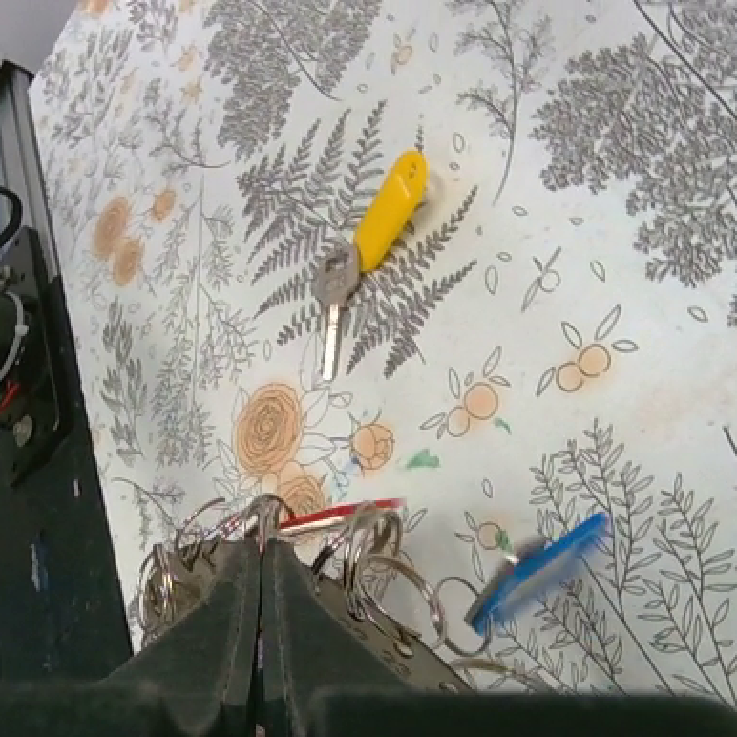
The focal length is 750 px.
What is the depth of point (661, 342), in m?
0.200
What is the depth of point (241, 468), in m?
0.314
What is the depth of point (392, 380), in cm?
26.5
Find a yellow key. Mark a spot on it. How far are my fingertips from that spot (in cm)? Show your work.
Where the fingertips would meet: pixel (262, 557), depth: about 14.9 cm
Yellow key: pixel (403, 189), depth: about 26.3 cm
Ahead = object depth - fingertip depth = 26.3 - 14.9 = 11.4 cm
Right of the fingertips: about 4.9 cm
Down from the fingertips: about -11.5 cm
Distance = sqrt(ahead^2 + right^2 + down^2) = sqrt(11.4^2 + 4.9^2 + (-11.5)^2) = 16.9 cm
